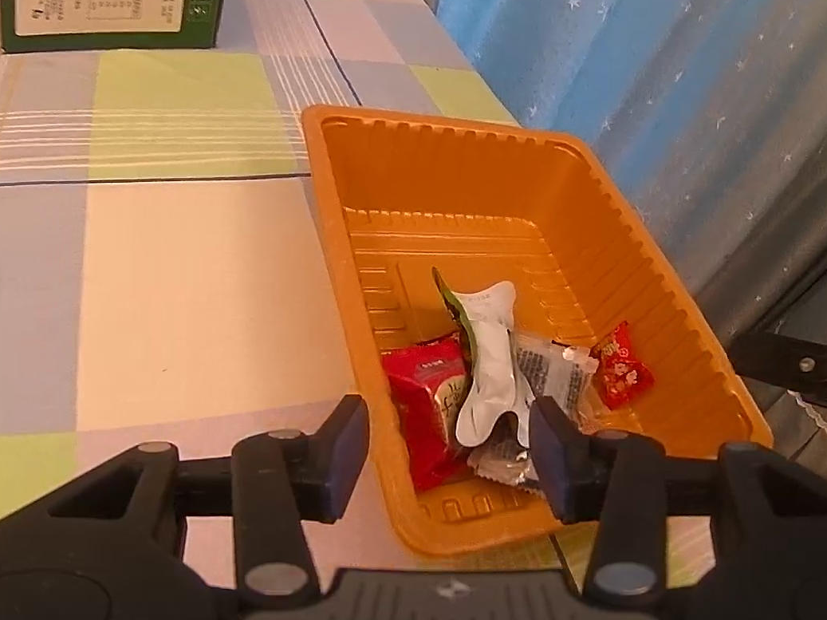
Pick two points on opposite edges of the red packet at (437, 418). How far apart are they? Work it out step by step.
True size: about 6.9 cm
Endpoints: (418, 344), (453, 479)
Apparent size = sqrt((453 - 418)^2 + (479 - 344)^2) = 139 px
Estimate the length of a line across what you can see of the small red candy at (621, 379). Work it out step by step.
True size: about 4.1 cm
Endpoints: (603, 341), (632, 400)
Apparent size = sqrt((632 - 603)^2 + (400 - 341)^2) = 66 px
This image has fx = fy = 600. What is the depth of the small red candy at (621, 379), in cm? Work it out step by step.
Depth = focal length * true size / apparent size = 600 * 4.1 / 66 = 37.3 cm
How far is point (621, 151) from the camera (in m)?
1.084
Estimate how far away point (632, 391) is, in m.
0.349
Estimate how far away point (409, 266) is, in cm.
38.4
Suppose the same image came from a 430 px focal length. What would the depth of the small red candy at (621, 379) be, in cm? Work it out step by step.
Depth = focal length * true size / apparent size = 430 * 4.1 / 66 = 26.7 cm
